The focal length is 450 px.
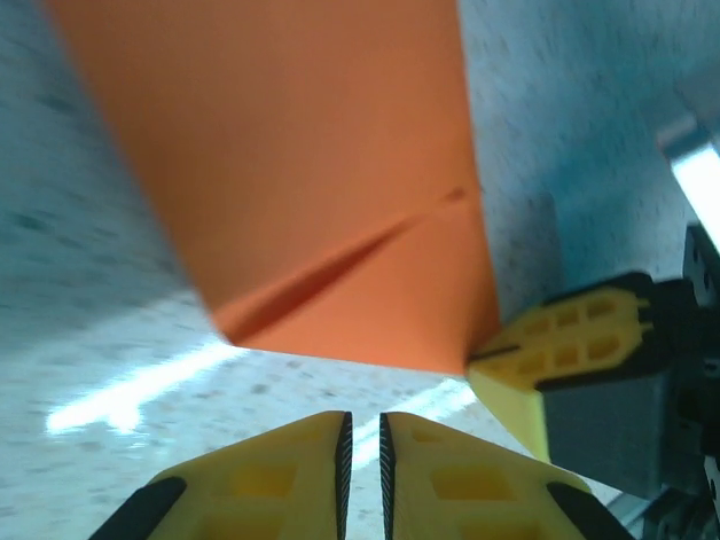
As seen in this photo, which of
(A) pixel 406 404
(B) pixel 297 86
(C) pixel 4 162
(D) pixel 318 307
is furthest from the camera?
(A) pixel 406 404

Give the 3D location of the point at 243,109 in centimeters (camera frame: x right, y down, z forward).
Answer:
(-2.9, -4.0, 11.0)

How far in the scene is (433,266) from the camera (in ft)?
0.499

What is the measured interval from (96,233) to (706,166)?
0.138m

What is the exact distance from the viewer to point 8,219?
9.5cm

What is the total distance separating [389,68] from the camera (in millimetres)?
124

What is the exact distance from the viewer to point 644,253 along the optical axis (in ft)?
0.702

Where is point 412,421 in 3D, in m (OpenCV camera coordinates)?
(0.010, 0.028, 0.082)

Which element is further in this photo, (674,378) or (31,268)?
(674,378)

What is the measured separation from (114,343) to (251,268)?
3.9 centimetres

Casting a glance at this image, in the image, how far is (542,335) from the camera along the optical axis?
0.160 metres

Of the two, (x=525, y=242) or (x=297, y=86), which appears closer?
(x=297, y=86)

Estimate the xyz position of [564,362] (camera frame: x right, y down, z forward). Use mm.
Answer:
(66, 30, 144)

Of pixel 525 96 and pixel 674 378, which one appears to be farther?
pixel 525 96

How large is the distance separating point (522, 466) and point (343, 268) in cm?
8.1

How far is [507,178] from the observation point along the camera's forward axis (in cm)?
15.8

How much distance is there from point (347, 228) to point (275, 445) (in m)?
0.073

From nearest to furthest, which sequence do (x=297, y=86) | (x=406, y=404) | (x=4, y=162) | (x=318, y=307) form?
(x=4, y=162) < (x=297, y=86) < (x=318, y=307) < (x=406, y=404)

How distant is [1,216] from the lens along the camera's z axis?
9.4 centimetres

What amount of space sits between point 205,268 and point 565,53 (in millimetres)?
140

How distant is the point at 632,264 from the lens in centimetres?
21.1

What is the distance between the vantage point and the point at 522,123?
15.4cm

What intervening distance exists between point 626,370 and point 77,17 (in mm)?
160
